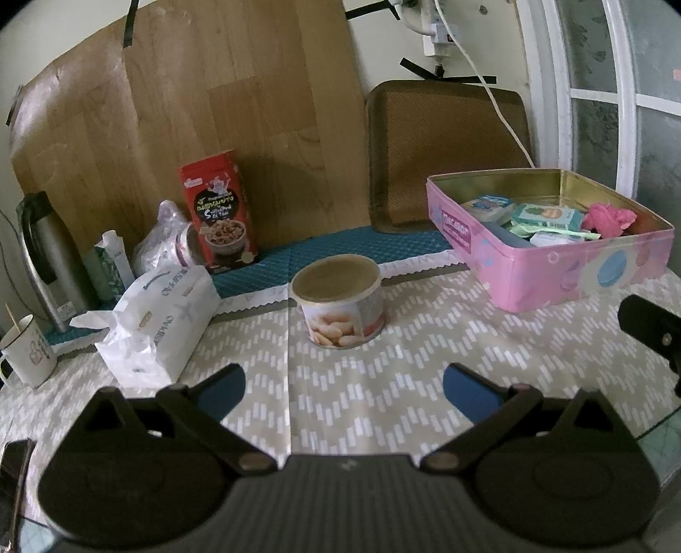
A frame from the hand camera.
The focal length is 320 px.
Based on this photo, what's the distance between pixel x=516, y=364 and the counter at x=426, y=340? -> ~7.8 cm.
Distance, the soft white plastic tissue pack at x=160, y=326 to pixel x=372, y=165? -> ~42.1 cm.
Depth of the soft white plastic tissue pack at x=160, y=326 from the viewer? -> ~26.0 cm.
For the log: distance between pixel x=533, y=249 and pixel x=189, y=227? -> ~46.4 cm.
